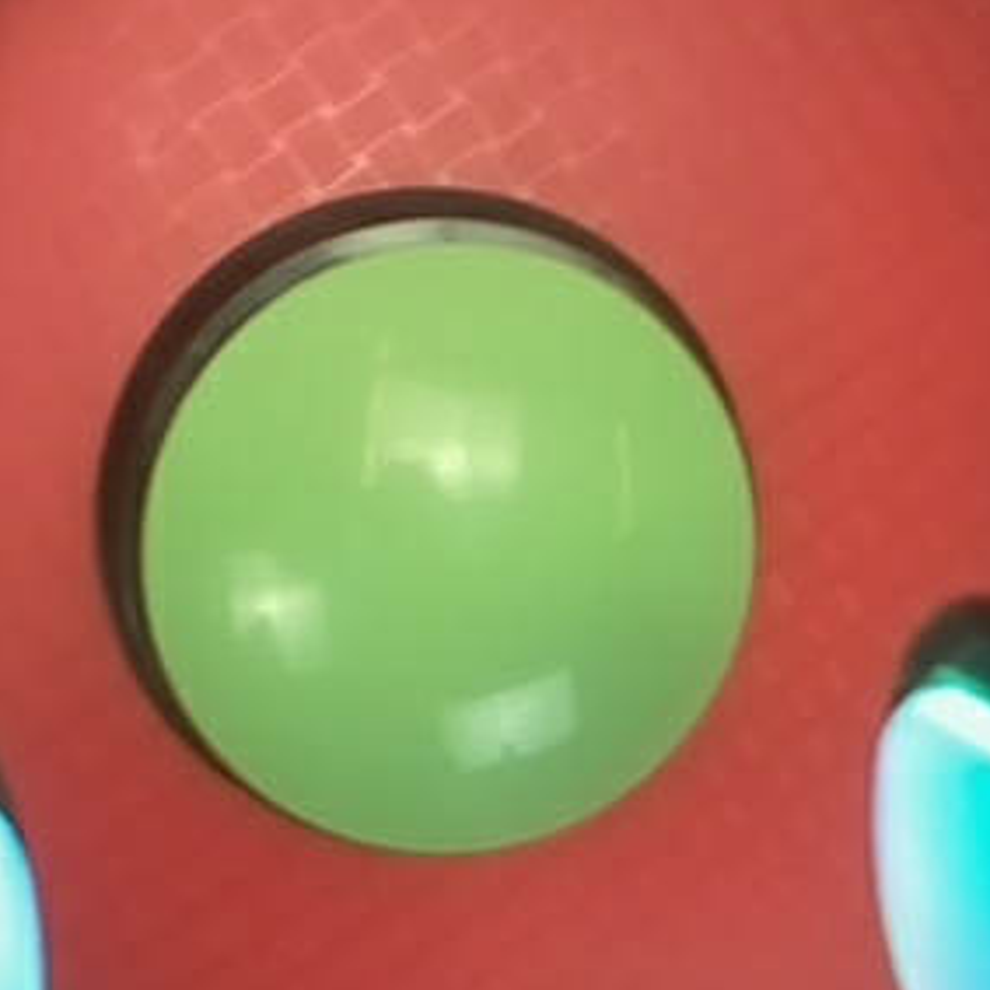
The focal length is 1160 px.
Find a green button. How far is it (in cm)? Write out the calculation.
Location: (446, 526)
Opposite edges: (242, 781), (652, 312)
Size in the image = sqrt((652 - 242)^2 + (781 - 312)^2) = 623 px
True size: about 7.0 cm
Depth = focal length * true size / size in the image = 1160 * 7.0 / 623 = 13.0 cm
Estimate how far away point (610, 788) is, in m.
0.133
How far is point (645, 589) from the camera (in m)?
0.133
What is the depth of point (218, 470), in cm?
12.5
